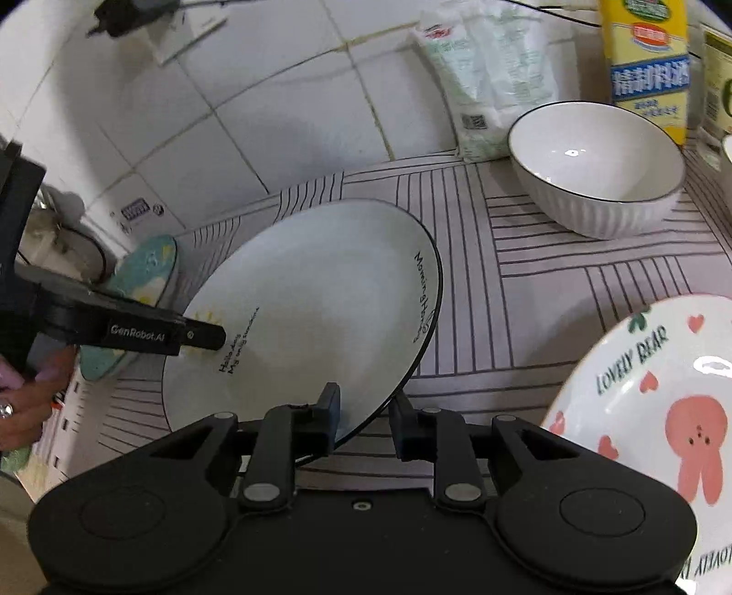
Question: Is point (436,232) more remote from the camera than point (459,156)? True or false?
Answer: False.

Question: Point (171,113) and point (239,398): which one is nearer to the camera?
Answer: Point (239,398).

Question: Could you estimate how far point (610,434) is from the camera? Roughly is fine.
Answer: 12 cm.

